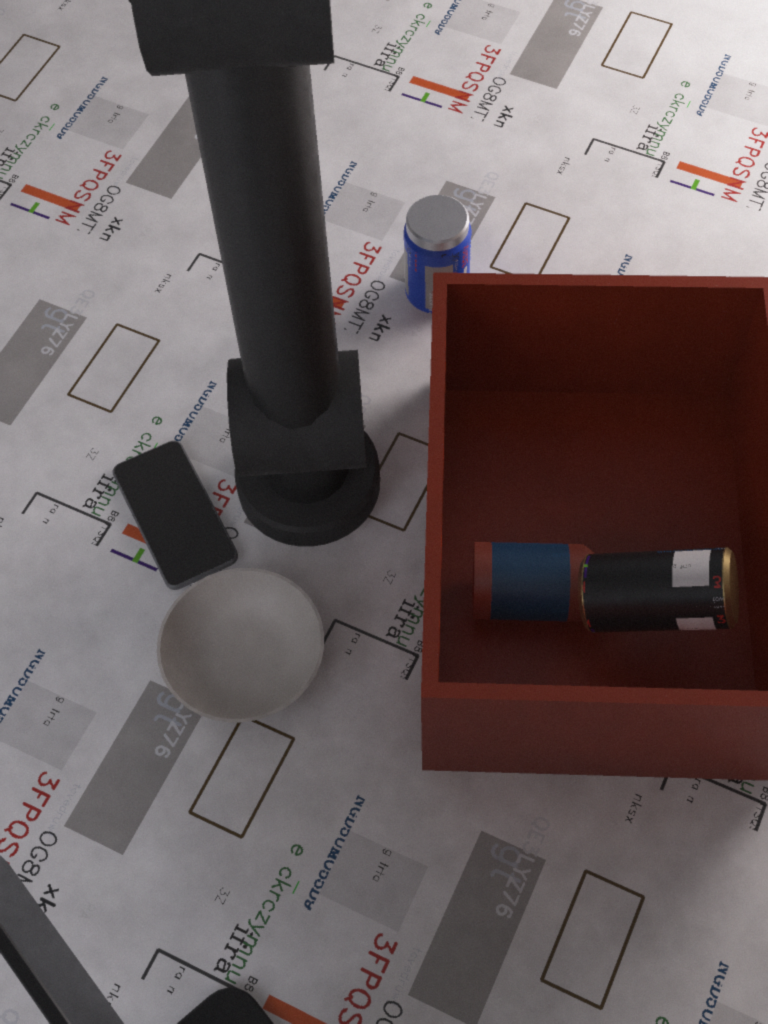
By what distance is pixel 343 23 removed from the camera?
161.3 centimetres

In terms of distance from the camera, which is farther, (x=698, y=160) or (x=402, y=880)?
(x=698, y=160)

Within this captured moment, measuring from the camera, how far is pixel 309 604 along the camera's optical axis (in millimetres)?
1210

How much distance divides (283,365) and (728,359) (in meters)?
0.456

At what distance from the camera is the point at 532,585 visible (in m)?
1.179

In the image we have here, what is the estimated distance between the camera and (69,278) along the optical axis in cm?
144.0

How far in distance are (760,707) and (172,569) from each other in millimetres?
541

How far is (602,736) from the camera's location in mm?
1080

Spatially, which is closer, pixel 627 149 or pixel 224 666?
pixel 224 666

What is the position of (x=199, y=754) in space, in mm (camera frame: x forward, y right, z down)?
(1183, -159, 209)

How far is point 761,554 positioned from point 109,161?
0.830 metres

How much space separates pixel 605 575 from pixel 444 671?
180 mm

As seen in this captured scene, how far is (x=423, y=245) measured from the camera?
4.306ft

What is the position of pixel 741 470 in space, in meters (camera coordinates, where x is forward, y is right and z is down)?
(1.269, 0.330, -0.038)

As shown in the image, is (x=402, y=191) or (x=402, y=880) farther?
(x=402, y=191)

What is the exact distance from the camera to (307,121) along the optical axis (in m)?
0.896

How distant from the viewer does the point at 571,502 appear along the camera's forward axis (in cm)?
128.9
